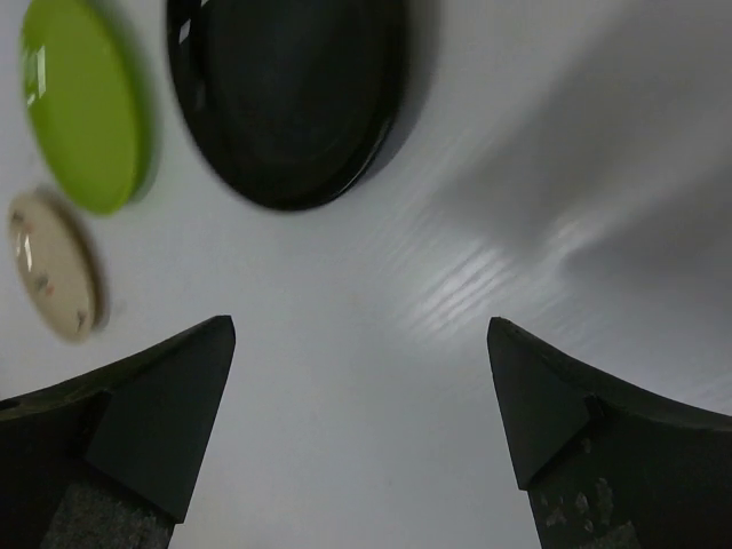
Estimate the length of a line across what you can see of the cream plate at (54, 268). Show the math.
Actual size ≈ 14.8 cm
Edge pixels: (27, 195), (81, 340)
Size in the image = sqrt((81 - 27)^2 + (340 - 195)^2) = 155 px
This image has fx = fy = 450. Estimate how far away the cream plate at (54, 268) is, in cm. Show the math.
Depth = focal length * actual size / size in the image = 450 * 14.8 / 155 = 43.0 cm
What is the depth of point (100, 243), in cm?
38.9
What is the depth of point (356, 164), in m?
0.20
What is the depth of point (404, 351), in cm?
23.2
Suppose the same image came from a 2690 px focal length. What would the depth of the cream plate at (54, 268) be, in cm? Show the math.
Depth = focal length * actual size / size in the image = 2690 * 14.8 / 155 = 256.9 cm
